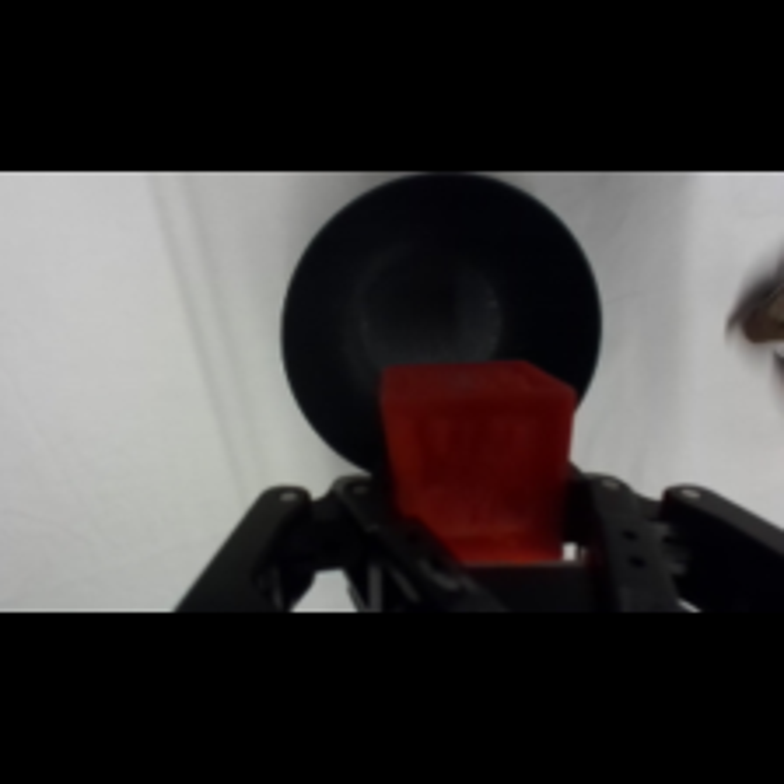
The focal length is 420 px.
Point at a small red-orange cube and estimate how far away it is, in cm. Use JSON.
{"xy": [477, 460], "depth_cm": 12.4}
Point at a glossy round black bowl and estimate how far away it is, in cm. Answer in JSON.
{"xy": [442, 316], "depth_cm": 28.2}
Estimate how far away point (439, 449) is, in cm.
12.4
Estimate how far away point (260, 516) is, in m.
0.102
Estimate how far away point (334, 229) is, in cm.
21.8
